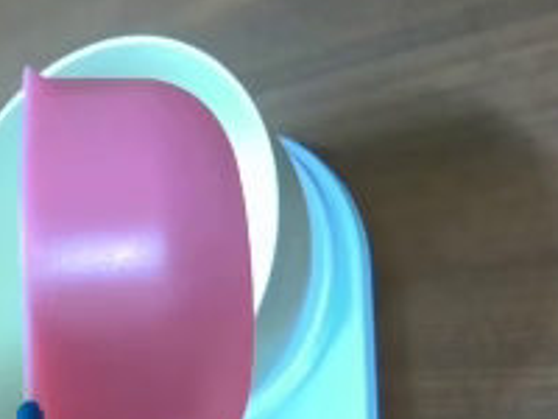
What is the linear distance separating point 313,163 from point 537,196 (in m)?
0.09

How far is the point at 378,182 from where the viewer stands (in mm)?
407

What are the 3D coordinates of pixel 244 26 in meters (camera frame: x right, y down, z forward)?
(-0.019, -0.090, 0.467)

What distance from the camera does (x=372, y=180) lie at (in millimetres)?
408

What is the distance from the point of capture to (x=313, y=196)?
1.238ft

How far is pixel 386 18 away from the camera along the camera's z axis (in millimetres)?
429

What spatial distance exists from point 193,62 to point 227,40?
0.428ft

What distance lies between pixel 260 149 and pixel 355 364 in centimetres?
9.8

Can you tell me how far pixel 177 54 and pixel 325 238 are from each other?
0.301ft

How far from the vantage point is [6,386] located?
36.6 centimetres

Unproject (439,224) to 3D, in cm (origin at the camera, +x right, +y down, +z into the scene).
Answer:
(6.1, 0.7, 38.8)

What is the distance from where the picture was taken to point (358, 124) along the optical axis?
16.55 inches

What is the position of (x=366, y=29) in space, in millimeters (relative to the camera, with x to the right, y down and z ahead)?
(36, -79, 432)

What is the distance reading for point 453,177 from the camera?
39.2cm

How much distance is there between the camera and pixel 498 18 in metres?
0.40

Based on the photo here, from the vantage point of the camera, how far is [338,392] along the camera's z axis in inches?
14.25
